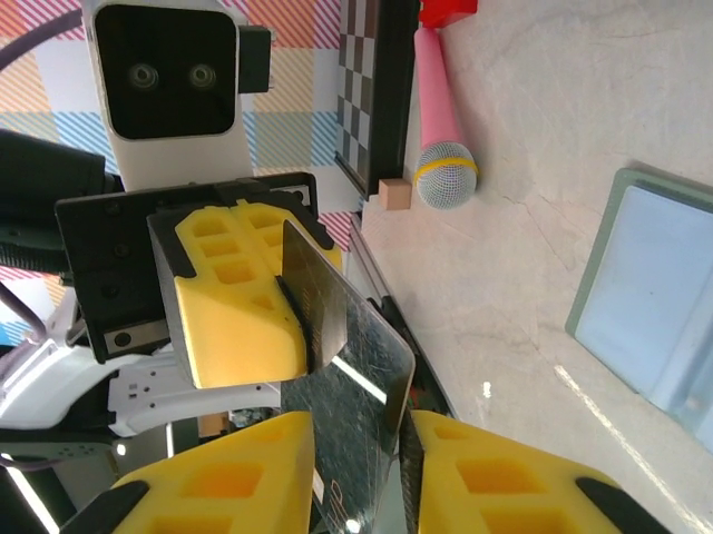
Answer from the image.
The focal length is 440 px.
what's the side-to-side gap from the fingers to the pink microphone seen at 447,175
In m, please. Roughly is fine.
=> 0.07 metres to the right.
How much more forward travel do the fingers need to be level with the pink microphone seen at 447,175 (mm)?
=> 273 millimetres.
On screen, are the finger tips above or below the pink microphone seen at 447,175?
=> Below.
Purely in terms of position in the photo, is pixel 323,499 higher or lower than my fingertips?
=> Lower.
